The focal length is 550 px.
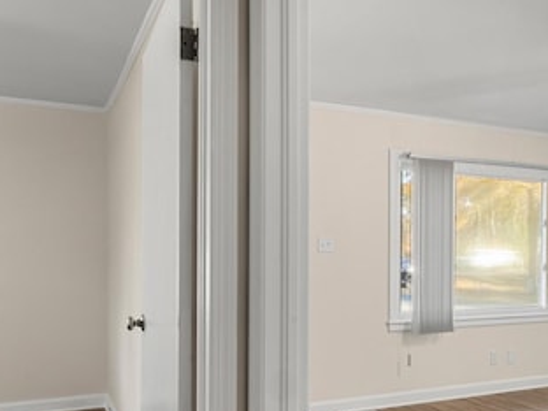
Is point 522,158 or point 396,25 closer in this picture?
point 396,25

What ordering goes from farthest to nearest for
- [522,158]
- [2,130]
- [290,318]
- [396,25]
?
[522,158] > [2,130] > [396,25] > [290,318]

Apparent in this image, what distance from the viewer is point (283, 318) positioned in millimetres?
1313

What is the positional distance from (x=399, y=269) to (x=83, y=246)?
2.52m

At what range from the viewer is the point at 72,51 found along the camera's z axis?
322cm

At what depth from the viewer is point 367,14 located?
2.71 m

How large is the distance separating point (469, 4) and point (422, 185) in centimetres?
211

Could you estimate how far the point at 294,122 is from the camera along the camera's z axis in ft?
4.46

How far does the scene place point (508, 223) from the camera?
16.7 ft

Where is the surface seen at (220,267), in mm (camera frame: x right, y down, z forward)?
(-129, 155, 1351)

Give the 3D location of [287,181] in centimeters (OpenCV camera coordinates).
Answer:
(3, -5, 134)

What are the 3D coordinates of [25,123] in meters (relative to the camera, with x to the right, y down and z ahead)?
(-1.84, -0.59, 4.28)

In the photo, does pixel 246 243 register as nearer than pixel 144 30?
Yes

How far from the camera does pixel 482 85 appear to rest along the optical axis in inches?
147

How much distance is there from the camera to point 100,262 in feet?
14.5

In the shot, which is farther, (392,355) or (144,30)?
(392,355)

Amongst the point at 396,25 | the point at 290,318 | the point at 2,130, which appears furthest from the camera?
the point at 2,130

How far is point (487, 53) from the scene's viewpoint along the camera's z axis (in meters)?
3.16

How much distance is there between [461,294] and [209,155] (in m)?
4.04

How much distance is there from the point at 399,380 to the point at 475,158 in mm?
1994

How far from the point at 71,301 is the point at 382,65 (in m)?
2.89

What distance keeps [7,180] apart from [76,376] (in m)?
1.57

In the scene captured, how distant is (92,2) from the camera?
102 inches
